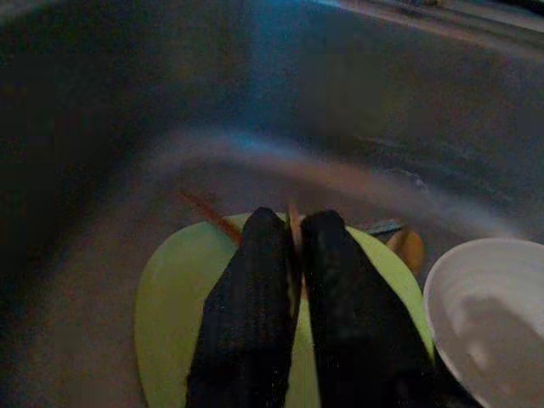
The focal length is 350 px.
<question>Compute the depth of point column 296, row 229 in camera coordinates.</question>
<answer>9.2 centimetres from the camera.</answer>
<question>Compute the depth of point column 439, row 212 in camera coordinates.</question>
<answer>34.1 centimetres from the camera.</answer>
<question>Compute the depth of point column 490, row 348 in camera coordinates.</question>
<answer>25.2 centimetres from the camera.</answer>
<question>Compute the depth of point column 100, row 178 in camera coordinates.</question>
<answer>25.8 centimetres from the camera.</answer>
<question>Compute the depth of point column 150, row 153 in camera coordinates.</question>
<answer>30.1 centimetres from the camera.</answer>
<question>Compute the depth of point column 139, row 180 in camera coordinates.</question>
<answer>29.1 centimetres from the camera.</answer>
